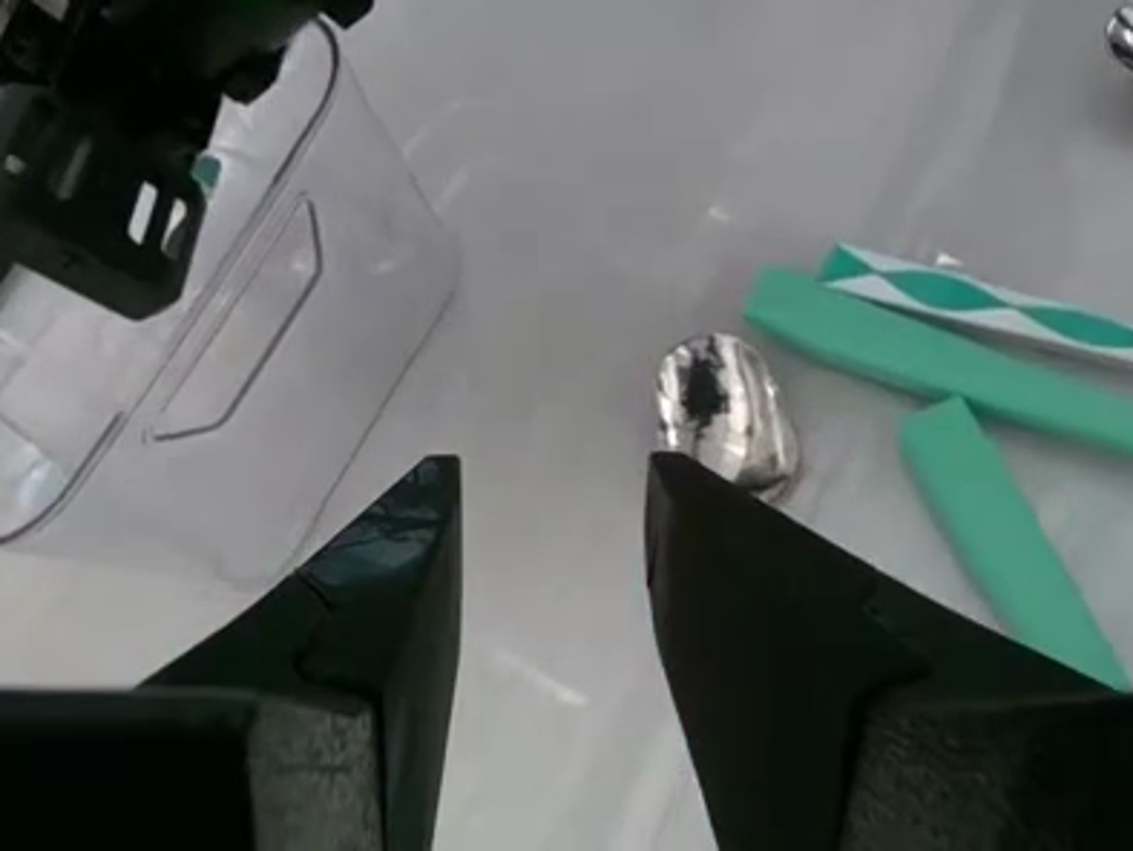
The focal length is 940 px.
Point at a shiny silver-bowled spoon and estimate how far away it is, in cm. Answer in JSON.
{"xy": [723, 424], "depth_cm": 26.1}
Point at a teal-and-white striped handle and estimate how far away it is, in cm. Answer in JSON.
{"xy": [915, 288], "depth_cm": 25.5}
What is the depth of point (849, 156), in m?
0.292
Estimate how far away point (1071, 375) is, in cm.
23.6
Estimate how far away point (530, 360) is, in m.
0.308
